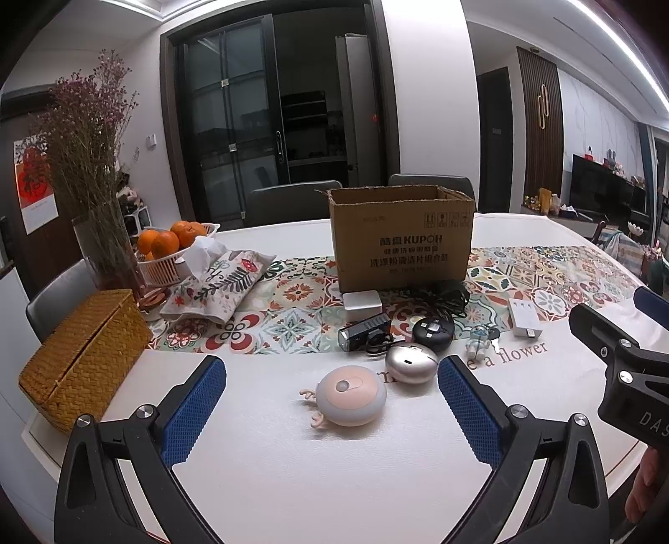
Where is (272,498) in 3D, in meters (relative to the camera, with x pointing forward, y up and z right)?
(0.164, -0.187, -0.052)

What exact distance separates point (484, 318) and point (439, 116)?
59.56 inches

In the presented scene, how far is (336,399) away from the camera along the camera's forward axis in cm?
22.6

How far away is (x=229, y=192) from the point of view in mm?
1657

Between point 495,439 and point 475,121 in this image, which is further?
point 475,121

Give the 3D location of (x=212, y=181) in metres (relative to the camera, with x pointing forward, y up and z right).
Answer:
(1.606, 0.741, -0.860)

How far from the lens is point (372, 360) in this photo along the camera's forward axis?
302 mm

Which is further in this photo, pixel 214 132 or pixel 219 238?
pixel 214 132

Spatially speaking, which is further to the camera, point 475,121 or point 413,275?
point 475,121

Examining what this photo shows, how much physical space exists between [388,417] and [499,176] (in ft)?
11.66

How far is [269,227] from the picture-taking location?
80.4 centimetres

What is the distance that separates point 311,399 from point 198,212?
188.7 centimetres

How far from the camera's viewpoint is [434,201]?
1.138 ft

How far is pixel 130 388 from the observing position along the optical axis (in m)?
0.27

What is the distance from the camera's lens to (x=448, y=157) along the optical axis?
1.40 m

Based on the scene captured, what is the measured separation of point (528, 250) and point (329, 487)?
26.49 inches

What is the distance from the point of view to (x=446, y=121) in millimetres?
1274
